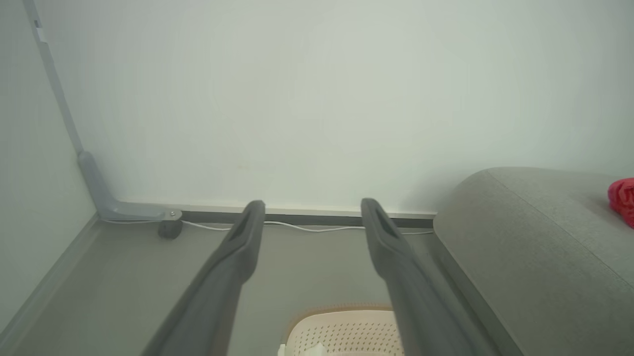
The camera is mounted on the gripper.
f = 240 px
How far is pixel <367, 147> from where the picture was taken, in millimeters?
687
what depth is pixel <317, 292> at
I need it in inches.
24.4
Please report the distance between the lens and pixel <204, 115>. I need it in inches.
22.6
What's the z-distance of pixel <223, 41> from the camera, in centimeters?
49.1
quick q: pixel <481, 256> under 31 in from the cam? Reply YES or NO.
YES
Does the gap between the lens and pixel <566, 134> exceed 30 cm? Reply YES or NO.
YES
